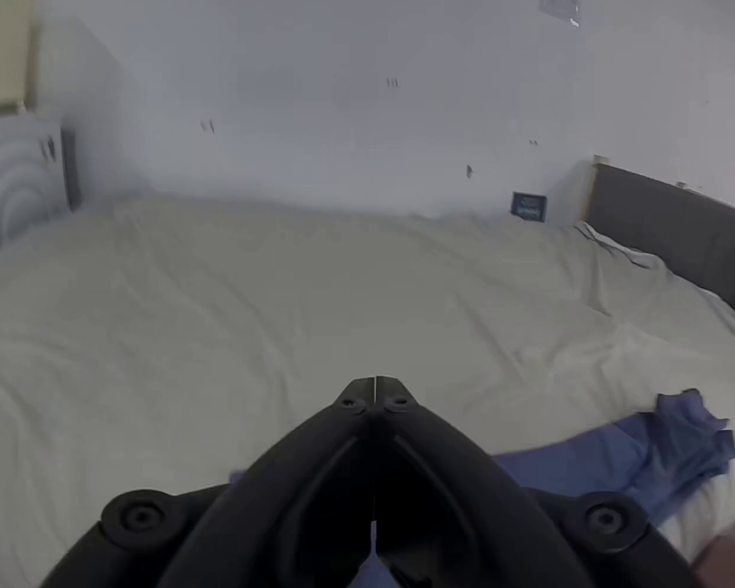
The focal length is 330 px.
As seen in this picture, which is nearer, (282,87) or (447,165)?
(282,87)

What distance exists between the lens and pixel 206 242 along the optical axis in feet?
2.421

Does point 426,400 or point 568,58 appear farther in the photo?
point 568,58

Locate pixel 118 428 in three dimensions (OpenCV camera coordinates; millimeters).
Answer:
(-281, 168, 303)

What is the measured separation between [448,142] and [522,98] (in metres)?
0.369

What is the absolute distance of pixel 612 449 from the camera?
13.61 inches

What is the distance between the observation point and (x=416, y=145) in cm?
110.9

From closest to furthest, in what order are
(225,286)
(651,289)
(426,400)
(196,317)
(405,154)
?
(426,400), (196,317), (225,286), (651,289), (405,154)

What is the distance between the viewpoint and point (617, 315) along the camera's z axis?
24.40 inches

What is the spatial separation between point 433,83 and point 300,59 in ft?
1.570

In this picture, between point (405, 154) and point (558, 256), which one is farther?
point (405, 154)

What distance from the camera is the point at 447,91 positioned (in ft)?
3.342

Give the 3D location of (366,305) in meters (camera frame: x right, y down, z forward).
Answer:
(-0.002, 0.020, 0.603)

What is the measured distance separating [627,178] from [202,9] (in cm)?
168.6

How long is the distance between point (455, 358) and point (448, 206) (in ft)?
2.878

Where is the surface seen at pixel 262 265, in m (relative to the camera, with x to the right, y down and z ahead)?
(-0.220, -0.055, 0.678)

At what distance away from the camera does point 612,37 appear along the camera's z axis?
0.912m

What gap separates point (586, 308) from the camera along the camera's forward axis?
637 mm

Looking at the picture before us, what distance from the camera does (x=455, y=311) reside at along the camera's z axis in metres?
0.611

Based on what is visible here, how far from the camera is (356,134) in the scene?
1.068 meters

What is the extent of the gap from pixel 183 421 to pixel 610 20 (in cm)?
193.3

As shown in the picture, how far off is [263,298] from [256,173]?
710 millimetres

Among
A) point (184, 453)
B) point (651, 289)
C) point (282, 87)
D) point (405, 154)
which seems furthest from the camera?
point (405, 154)
